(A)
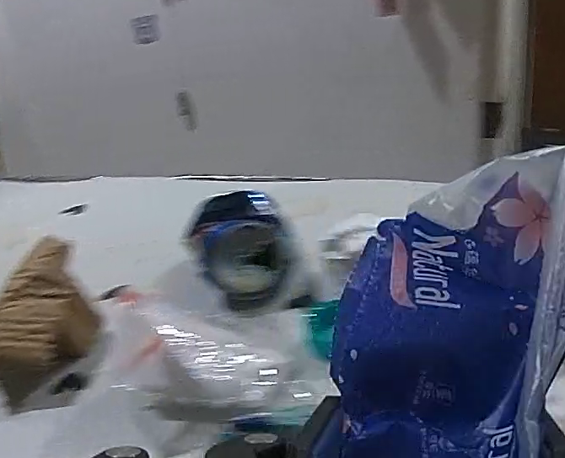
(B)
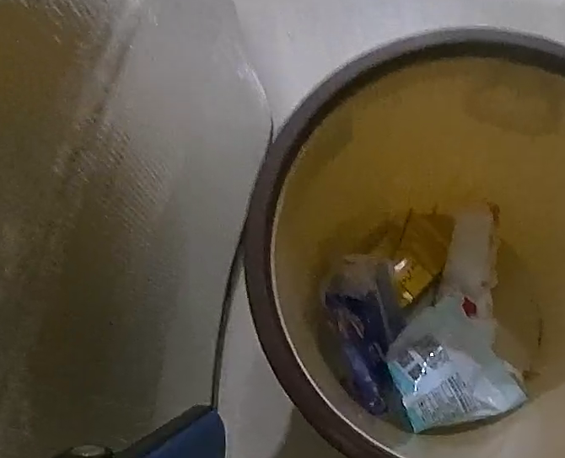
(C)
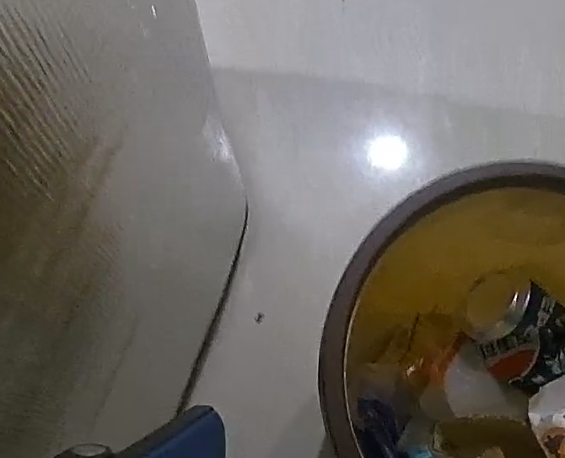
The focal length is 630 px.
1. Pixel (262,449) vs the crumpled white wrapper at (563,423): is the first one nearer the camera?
No
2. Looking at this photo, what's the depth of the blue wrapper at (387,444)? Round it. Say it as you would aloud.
Forty-seven centimetres
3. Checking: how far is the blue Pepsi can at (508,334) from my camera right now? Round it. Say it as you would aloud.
Forty-three centimetres
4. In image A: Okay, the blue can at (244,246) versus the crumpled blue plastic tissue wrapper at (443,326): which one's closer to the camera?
The crumpled blue plastic tissue wrapper
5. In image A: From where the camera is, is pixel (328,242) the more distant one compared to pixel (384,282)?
Yes
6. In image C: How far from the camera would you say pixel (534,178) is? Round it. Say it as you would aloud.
Thirty-five centimetres
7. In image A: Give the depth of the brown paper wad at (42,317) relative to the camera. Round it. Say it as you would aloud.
Forty centimetres
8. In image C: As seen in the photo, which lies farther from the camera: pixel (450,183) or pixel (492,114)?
Pixel (492,114)
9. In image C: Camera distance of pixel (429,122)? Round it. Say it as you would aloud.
Sixty-five centimetres
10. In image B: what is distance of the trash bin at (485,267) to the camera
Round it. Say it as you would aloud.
Forty-eight centimetres
